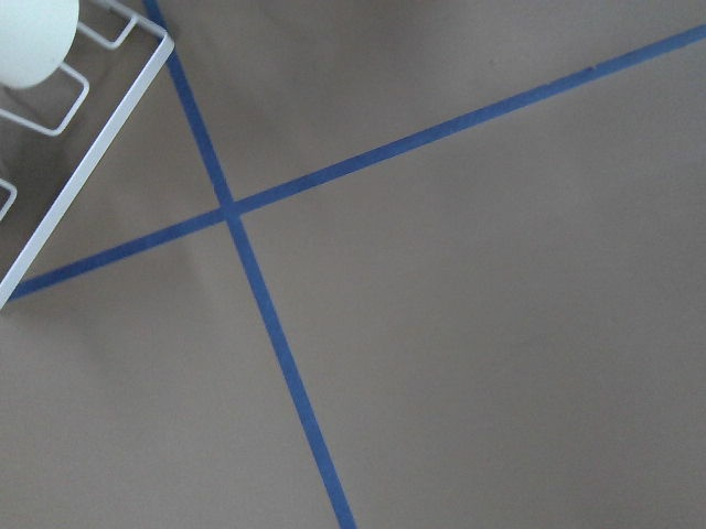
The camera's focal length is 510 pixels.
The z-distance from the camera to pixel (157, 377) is 0.336m.
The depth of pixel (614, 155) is 0.346m.
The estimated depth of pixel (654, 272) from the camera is 0.337m.
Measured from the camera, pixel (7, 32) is 0.246m away.
